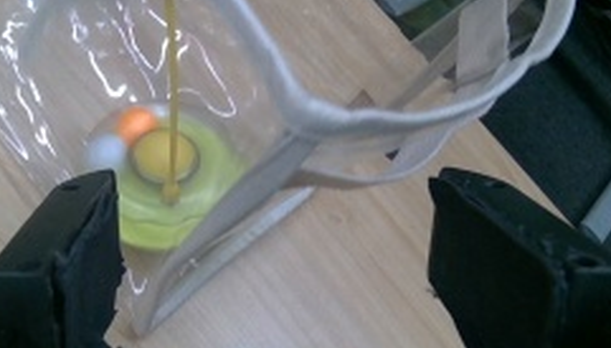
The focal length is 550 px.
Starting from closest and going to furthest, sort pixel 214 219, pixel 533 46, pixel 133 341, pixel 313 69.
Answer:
pixel 214 219 → pixel 533 46 → pixel 133 341 → pixel 313 69

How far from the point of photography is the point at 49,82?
0.33 m

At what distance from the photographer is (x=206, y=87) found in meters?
0.38

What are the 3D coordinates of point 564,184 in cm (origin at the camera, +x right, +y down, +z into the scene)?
(66.5, 2.6, 154.2)

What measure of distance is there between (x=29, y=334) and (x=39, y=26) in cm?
33.0

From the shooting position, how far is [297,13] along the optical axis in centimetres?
44.6

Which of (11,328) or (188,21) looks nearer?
(11,328)

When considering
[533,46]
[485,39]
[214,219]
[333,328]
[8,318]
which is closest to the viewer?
[8,318]

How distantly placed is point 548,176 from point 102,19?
1.40 metres

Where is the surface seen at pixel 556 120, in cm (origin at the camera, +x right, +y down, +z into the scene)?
(68.7, -14.9, 163.6)

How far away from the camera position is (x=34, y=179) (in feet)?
0.98

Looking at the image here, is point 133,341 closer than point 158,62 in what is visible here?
Yes

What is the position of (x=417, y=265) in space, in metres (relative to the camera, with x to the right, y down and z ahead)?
(0.076, 0.064, 0.401)

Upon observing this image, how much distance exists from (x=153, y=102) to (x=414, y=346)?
0.768 feet

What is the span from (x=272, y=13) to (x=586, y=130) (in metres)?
1.48

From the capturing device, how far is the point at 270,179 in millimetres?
159

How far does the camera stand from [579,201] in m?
1.54

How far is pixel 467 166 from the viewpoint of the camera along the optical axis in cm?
46.3

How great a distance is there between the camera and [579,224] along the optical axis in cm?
148.9

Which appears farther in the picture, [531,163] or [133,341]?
[531,163]

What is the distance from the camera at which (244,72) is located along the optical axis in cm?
39.9

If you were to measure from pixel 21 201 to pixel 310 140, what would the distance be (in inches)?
8.54

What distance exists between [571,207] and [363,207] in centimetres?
128.7
